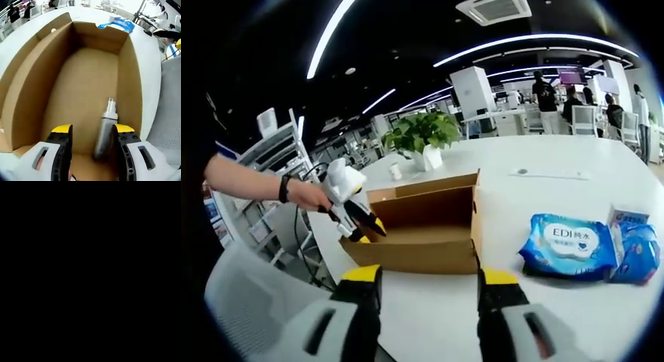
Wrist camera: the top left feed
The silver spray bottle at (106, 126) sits 127 millimeters from the camera.
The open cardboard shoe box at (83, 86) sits 175 millimeters from the camera.
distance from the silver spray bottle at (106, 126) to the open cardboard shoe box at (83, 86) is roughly 96 millimeters
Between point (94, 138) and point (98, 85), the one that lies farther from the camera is point (98, 85).
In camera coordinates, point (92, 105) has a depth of 164 millimeters.
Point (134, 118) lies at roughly 91 millimeters from the camera.
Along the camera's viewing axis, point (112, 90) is 180 millimeters out.
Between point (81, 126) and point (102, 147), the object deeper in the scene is point (81, 126).
